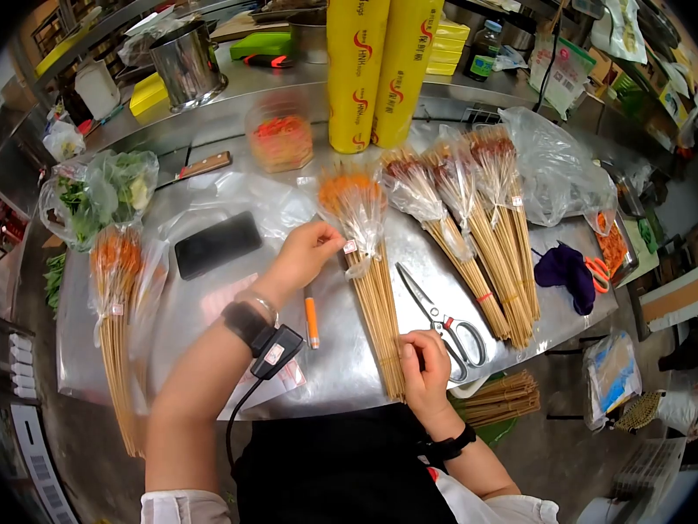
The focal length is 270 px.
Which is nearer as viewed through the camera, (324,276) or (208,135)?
(324,276)

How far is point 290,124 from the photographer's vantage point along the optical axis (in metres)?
0.48

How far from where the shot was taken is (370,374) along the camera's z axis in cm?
37.7

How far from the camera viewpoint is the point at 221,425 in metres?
0.35

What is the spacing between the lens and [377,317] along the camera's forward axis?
378 millimetres

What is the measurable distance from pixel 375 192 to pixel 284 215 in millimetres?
167

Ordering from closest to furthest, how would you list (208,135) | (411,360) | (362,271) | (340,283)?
(411,360)
(362,271)
(340,283)
(208,135)

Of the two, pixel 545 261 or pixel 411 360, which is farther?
pixel 545 261

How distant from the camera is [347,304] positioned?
16.58 inches

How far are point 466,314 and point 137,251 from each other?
59.0 centimetres

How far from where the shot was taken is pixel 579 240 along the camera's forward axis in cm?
51.3

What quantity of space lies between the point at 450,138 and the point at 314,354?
442 millimetres

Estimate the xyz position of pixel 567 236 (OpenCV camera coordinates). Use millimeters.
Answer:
(556, -67, 508)

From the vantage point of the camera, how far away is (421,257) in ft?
1.50

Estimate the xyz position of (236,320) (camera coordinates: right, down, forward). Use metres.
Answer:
(-0.123, 0.063, 0.269)

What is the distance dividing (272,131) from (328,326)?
15.38 inches

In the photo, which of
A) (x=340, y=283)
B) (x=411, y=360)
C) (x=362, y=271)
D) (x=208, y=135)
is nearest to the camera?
(x=411, y=360)

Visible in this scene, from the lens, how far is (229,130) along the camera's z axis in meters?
0.53

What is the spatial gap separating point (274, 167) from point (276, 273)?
27.1 cm

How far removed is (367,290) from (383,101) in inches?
13.44

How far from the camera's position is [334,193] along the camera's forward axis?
0.43 m

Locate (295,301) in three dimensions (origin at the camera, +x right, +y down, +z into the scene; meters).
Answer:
(-0.085, 0.063, 0.417)
